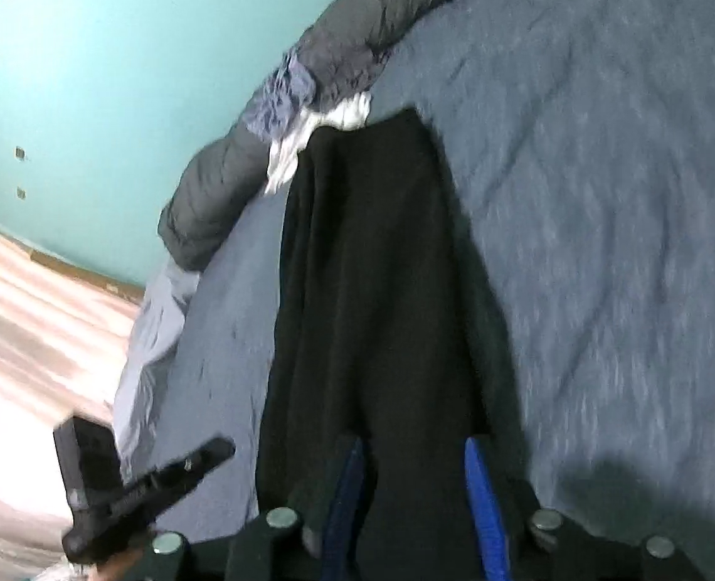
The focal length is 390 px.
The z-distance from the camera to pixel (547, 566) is 5.3 cm.
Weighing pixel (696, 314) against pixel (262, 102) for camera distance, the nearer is pixel (696, 314).
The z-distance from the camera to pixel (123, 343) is 184.5 cm.
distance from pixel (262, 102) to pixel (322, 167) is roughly 67.9 cm
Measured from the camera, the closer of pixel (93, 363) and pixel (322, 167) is pixel (322, 167).
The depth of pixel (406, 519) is 17.4 cm.
